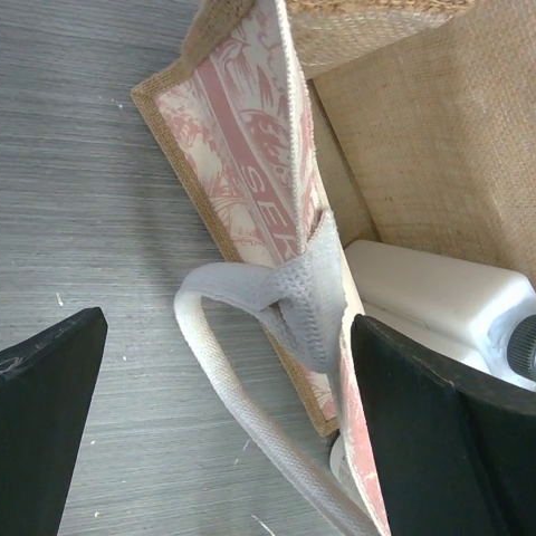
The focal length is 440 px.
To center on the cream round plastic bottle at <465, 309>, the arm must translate right.
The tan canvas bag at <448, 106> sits seventeen centimetres from the gripper's fingertips.
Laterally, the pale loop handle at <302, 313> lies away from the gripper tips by two centimetres right.
